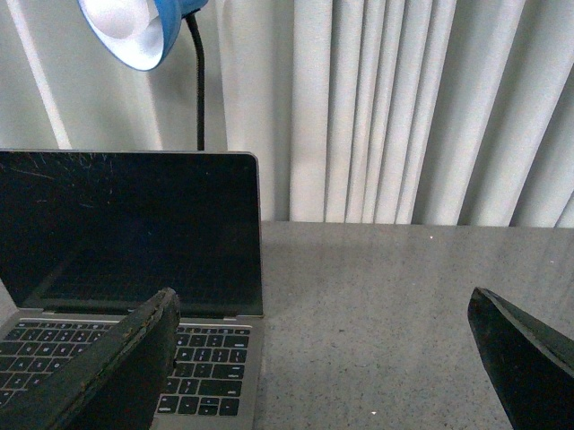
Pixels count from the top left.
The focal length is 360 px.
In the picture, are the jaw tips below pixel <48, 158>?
yes
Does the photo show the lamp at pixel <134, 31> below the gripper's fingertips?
no
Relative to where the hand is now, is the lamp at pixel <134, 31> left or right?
left
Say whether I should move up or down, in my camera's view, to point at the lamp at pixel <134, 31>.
up
